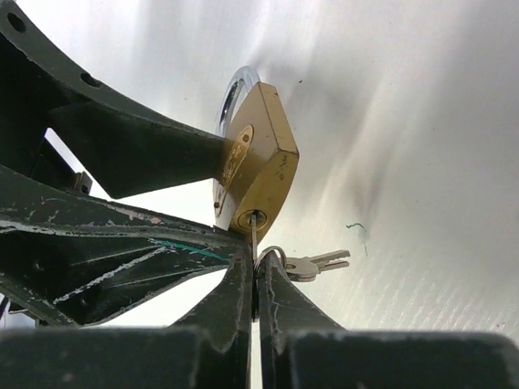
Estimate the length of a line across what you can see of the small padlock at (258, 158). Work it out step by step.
Actual size ≈ 6.1 cm
Edge pixels: (243, 233), (274, 88)
Size in pixels = √((274 − 243)² + (233 − 88)²) = 148 px
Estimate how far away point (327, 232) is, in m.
0.20
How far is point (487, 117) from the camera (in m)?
0.15
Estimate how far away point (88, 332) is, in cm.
3.4
